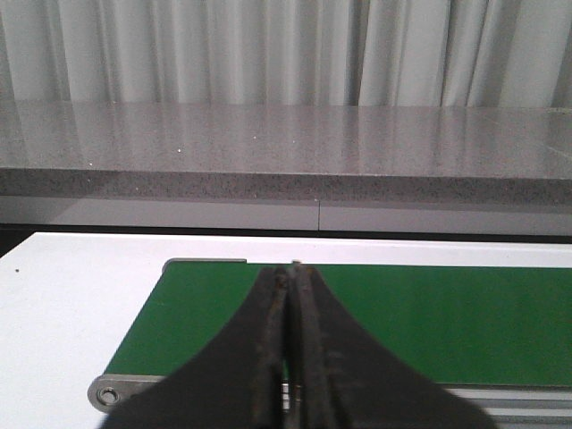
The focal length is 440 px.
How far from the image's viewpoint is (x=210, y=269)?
40.8 cm

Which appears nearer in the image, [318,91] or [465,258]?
[465,258]

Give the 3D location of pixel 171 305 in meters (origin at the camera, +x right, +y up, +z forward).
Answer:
(-0.094, -0.090, 0.356)

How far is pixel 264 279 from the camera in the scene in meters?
0.104

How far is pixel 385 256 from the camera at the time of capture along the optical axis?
1.891ft

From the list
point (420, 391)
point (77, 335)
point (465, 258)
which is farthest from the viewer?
point (465, 258)

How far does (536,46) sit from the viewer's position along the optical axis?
3.673 ft

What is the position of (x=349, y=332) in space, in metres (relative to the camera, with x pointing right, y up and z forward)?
(0.011, -0.025, 0.080)

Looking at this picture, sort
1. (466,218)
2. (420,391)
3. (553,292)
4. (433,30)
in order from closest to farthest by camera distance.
(420,391)
(553,292)
(466,218)
(433,30)

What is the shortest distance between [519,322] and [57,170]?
0.582 metres

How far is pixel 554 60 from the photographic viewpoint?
1123 millimetres

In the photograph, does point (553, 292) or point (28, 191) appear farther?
point (28, 191)

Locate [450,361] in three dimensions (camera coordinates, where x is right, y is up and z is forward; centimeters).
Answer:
(10.9, -11.1, 29.4)

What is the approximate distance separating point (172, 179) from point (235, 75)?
0.639m

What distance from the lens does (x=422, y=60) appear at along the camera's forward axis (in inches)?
44.73

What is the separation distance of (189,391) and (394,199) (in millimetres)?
566

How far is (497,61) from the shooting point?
1148 mm

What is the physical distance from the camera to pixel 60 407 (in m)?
0.342

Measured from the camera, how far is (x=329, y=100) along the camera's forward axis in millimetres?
1181

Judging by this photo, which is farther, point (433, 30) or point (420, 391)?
point (433, 30)

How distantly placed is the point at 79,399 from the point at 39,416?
2.9 centimetres

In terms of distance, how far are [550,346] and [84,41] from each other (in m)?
1.162

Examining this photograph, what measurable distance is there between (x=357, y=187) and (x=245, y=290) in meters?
0.272
